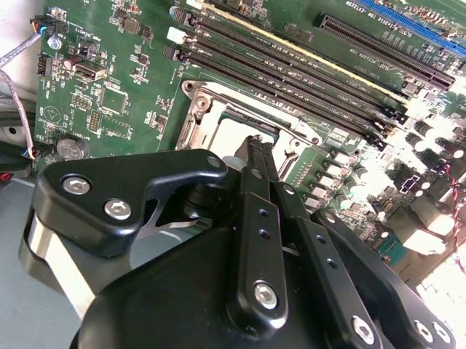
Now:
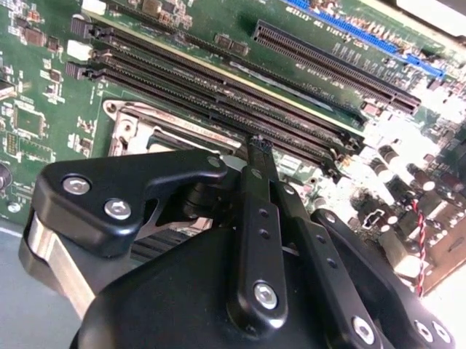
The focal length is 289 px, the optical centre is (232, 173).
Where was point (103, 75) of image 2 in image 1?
[188, 57]
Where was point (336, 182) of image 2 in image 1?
[381, 150]
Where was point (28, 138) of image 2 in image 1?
[109, 115]
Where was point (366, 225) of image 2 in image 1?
[403, 190]
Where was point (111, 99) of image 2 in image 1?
[190, 79]
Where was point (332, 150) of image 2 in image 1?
[376, 123]
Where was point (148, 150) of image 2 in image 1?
[218, 124]
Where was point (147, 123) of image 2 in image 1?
[220, 100]
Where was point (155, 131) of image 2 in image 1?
[226, 107]
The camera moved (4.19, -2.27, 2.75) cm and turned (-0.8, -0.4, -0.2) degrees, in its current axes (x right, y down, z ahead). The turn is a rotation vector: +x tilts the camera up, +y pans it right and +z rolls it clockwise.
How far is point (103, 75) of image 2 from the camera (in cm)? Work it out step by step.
In image 1: (188, 57)
Lens distortion: small
Without the rotation = (188, 57) rotated by (0.8, 0.4, 0.2) degrees = (190, 52)
Shift in x = 190 − 103 = 87 px
Pixels from centre = 190 − 232 = -42 px
Depth = (focal length × move right − pixels from centre × move ahead) / shift = (289 × 4.19 − (-42) × 2.75) / 87 = (1210.91 − (-115.5)) / 87 = 1326.41 / 87 = 15.2 cm
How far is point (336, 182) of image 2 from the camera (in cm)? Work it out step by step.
In image 1: (381, 150)
Lens distortion: small
Without the rotation = (381, 150) rotated by (0.8, 0.4, 0.2) degrees = (384, 146)
Shift in x = 384 − 336 = 48 px
Pixels from centre = 384 − 232 = 152 px
Depth = (focal length × move right − pixels from centre × move ahead) / shift = (289 × 4.19 − 152 × 2.75) / 48 = (1210.91 − 418) / 48 = 792.91 / 48 = 16.5 cm
